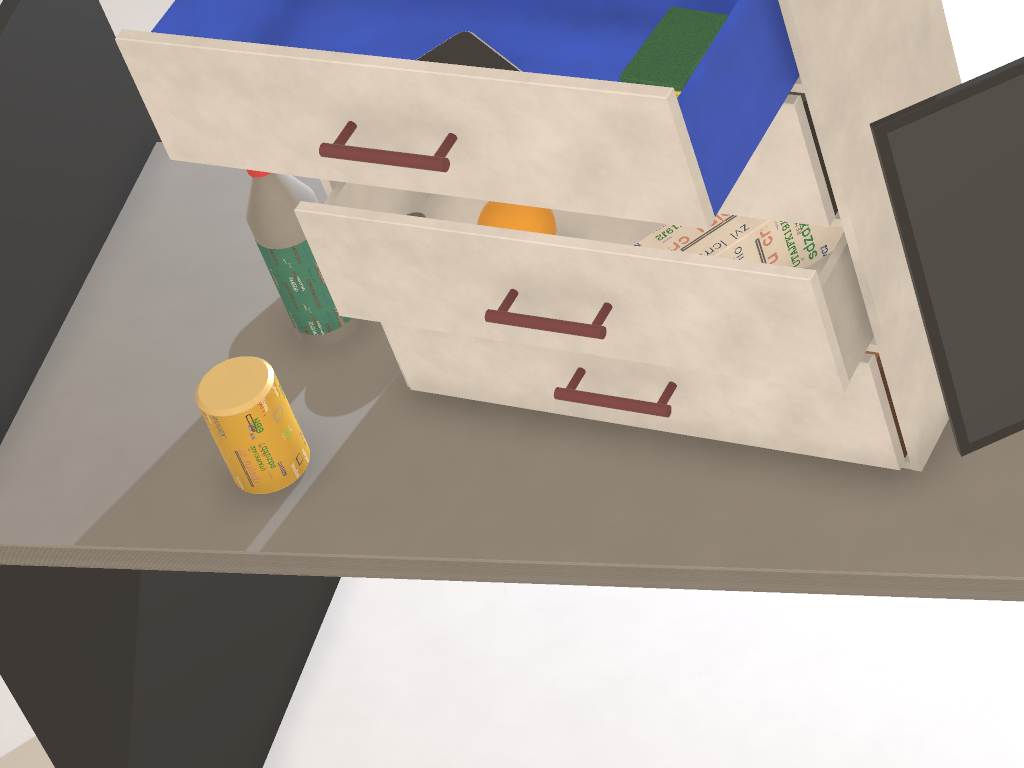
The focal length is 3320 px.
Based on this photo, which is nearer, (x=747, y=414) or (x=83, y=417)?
(x=747, y=414)

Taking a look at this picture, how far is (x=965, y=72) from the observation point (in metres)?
4.16

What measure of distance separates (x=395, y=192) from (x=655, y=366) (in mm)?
293

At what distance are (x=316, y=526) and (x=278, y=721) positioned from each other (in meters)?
0.79

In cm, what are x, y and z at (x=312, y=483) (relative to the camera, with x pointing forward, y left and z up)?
(299.2, 18.0, -9.0)

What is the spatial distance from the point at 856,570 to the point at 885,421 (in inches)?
4.94

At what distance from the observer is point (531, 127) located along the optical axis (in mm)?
2429

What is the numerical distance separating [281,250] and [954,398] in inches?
27.50

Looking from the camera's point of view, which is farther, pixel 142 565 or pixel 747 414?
pixel 142 565

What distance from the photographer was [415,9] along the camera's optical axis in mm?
2714

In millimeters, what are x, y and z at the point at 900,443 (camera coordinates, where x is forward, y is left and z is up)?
(2784, -325, -50)

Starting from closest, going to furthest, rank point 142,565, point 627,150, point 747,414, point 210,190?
point 627,150 < point 747,414 < point 142,565 < point 210,190

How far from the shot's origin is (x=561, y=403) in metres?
2.94

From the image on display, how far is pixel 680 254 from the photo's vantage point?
264.6 cm

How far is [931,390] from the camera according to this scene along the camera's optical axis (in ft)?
9.14

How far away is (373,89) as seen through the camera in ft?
8.14

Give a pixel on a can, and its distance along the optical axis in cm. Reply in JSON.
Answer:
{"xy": [253, 424], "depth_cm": 293.6}

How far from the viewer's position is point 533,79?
7.857 feet
